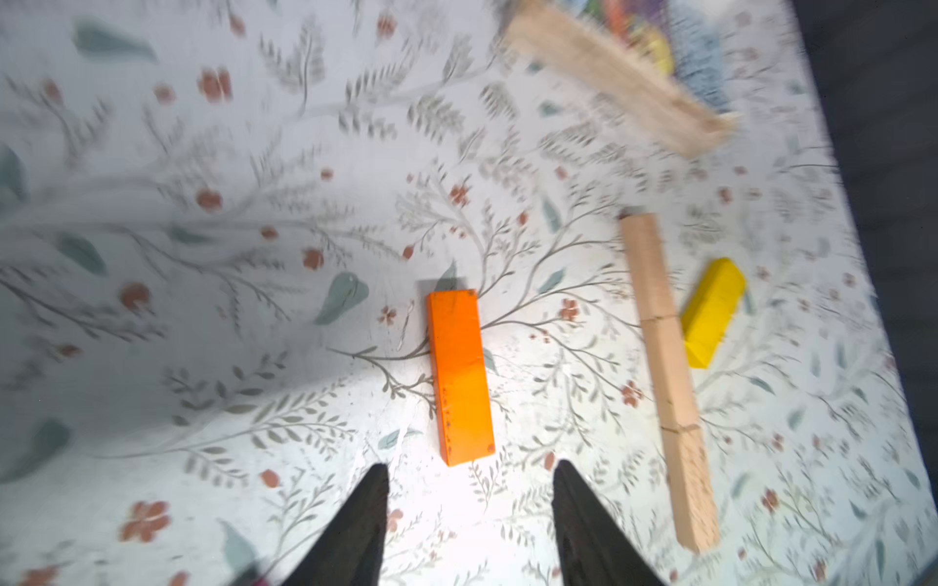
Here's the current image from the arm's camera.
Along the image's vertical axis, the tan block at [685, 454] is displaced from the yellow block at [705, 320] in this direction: down.
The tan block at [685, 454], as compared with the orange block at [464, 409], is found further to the right in the image.
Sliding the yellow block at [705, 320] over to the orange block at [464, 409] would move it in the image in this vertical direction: down.
